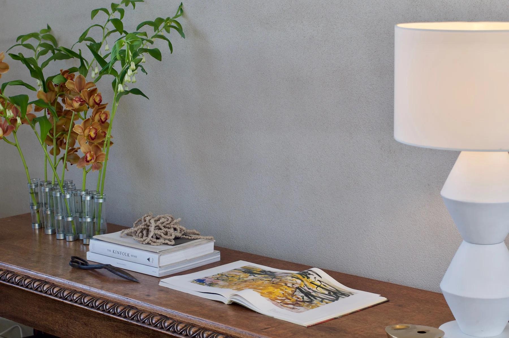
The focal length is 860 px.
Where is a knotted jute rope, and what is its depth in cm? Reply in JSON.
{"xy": [161, 230], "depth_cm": 212.6}
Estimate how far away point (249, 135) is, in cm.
224.3
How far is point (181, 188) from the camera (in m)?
2.423
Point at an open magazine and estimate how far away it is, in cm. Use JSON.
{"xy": [275, 291], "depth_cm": 187.5}
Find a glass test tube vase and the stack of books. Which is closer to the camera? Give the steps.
Glass test tube vase: at (87, 217), depth ≈ 231.5 cm
Stack of books: at (151, 254), depth ≈ 205.2 cm
Compare the depths: 205.2 < 231.5
Closer: stack of books
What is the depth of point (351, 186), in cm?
207.4
